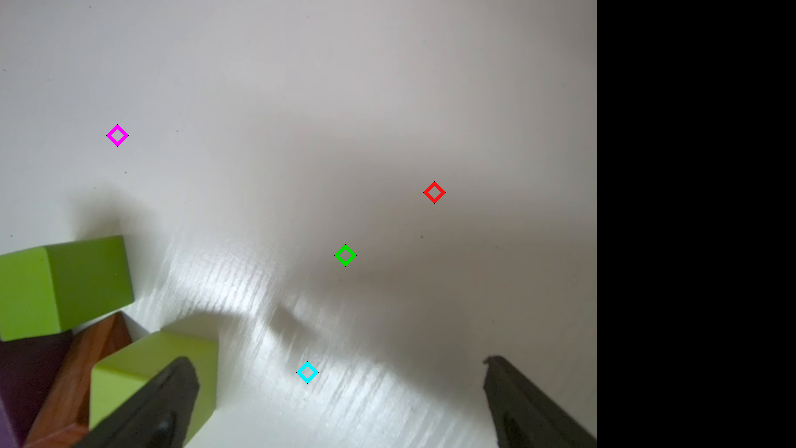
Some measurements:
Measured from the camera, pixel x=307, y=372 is 12.2 centimeters away.
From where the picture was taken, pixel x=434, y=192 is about 10.3 centimeters away.
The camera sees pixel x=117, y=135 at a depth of 13.6 centimeters.
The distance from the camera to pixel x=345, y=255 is 11.4 centimeters.
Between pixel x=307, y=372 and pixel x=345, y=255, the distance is 4.8 centimeters.
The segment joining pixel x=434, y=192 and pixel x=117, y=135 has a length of 13.4 centimeters.
